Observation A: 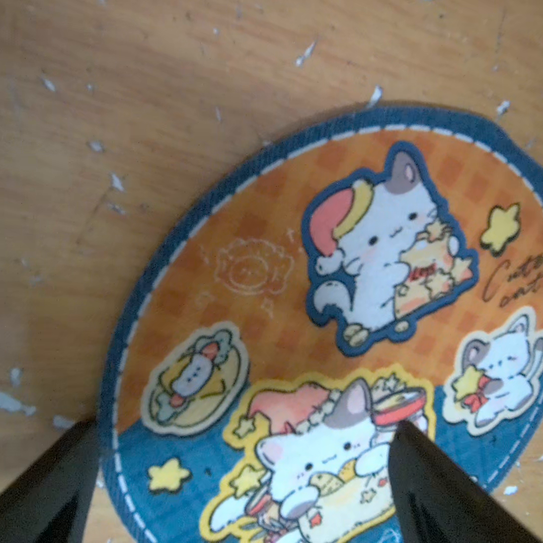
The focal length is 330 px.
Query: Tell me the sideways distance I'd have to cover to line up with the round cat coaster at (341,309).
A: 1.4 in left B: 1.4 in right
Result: B
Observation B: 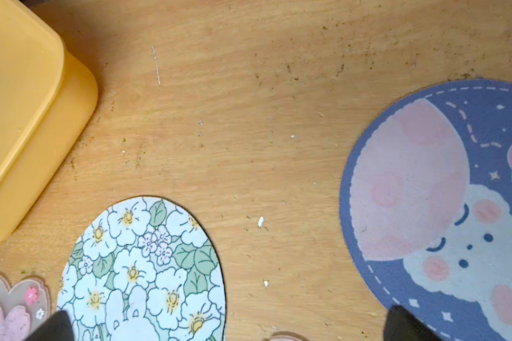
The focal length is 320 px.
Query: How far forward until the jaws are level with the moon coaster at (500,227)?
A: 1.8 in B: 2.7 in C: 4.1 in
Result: C
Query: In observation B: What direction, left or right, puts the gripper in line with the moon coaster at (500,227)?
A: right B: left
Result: A
